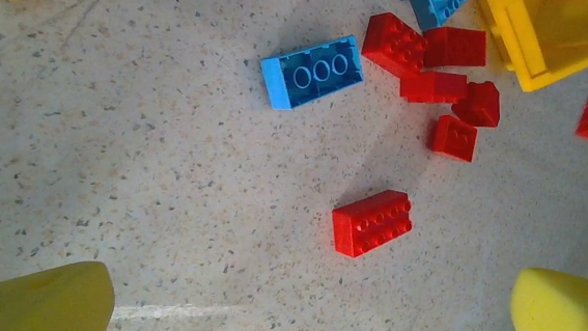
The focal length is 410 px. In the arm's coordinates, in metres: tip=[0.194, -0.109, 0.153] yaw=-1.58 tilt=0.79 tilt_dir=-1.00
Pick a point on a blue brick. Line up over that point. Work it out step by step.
Blue brick: at (311, 75)
Spot straight below the gripper: (127, 191)
Gap right in the image ≈ 0.103 m
Gap up in the image ≈ 0.062 m
Image right, in the arm's axes = (cos(yaw), sin(yaw)) = (cos(-1.58), sin(-1.58)) = (-0.009, -1.000)
Image up, in the arm's axes = (-sin(yaw), cos(yaw)) = (1.000, -0.009)
Move = gap right × image right + gap up × image up = 0.103 × (-0.009, -1.000) + 0.062 × (1.000, -0.009) = (0.061, -0.104) m
New position = tip + move = (0.194, -0.109) + (0.061, -0.104) = (0.255, -0.213) m
Distance to move = √(0.061² + (-0.104)²) = 0.121 m
Lined up already (within 0.02 m)? 0.121 ≥ 0.02, so no
